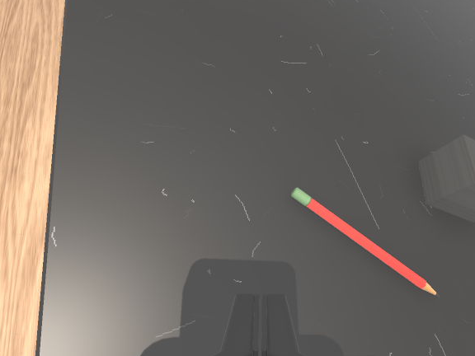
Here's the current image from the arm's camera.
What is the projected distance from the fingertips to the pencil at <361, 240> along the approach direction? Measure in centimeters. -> around 11.8 cm
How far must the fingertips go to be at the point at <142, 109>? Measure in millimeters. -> around 168 mm
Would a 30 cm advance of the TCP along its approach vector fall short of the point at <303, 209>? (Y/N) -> N
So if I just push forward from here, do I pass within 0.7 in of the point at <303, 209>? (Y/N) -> N
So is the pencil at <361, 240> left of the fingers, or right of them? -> right
